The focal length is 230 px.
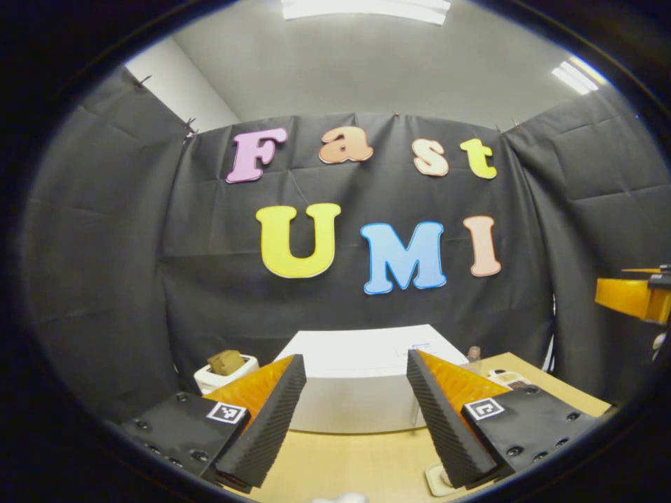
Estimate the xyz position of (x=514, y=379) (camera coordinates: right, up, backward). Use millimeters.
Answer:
(602, -505, -449)

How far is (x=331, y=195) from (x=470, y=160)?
0.844 metres

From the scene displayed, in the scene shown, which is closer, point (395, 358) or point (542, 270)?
point (395, 358)

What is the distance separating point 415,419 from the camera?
0.392 m

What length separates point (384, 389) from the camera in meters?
0.396

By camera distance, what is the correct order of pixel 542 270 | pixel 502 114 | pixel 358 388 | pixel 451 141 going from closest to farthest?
pixel 358 388 → pixel 542 270 → pixel 451 141 → pixel 502 114

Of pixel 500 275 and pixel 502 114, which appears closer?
pixel 500 275

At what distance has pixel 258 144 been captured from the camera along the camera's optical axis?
1031mm

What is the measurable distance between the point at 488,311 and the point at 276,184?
3.985ft

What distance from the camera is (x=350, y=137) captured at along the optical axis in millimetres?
1031

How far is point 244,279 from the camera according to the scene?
850mm

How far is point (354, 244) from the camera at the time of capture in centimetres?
92.5

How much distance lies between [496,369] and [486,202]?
925mm

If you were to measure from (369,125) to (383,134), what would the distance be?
0.362ft

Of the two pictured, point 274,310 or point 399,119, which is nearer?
point 274,310

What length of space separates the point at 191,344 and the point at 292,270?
0.627 m

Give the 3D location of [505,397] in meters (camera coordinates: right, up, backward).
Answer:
(0.072, -0.073, -0.054)

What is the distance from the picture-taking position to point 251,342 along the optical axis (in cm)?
79.7

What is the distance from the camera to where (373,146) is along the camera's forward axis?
102.3cm

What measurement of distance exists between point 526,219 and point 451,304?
29.09 inches

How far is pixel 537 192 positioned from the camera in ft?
2.804

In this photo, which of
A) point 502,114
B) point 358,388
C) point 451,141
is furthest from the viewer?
point 502,114

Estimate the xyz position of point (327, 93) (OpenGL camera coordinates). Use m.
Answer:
(-0.147, 2.088, -1.975)
